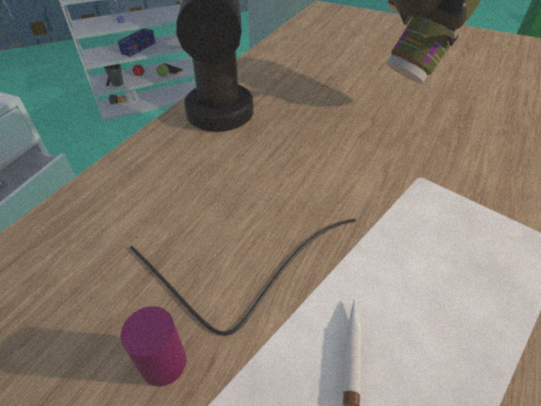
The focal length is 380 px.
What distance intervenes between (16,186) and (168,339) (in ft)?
3.609

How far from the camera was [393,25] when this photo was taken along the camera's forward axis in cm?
103.7

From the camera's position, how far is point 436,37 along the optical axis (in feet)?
2.051

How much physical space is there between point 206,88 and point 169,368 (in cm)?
46.5

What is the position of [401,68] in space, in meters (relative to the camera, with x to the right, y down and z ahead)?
(0.222, -0.229, 0.650)

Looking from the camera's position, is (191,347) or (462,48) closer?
(191,347)

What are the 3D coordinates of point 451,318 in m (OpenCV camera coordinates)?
(0.206, 0.131, 0.437)

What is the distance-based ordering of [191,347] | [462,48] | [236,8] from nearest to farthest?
[191,347]
[236,8]
[462,48]

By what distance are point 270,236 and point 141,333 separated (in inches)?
8.87

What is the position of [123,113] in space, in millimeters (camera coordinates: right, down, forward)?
(-849, -516, 2167)

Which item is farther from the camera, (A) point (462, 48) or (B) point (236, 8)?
(A) point (462, 48)

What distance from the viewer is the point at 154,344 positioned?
1.098ft

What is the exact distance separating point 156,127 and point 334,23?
2.069 feet

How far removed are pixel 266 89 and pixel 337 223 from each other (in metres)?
0.391

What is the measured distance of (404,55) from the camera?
64.5cm

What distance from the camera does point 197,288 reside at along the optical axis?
1.513 ft

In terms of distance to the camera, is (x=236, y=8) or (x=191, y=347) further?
(x=236, y=8)

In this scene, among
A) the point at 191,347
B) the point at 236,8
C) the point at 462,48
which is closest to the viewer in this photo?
the point at 191,347

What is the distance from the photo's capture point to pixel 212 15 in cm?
55.4

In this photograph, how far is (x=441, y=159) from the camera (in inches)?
25.10

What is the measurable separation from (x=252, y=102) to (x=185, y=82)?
76.06 inches

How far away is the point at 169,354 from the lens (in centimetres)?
34.9

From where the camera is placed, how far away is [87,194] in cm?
57.5
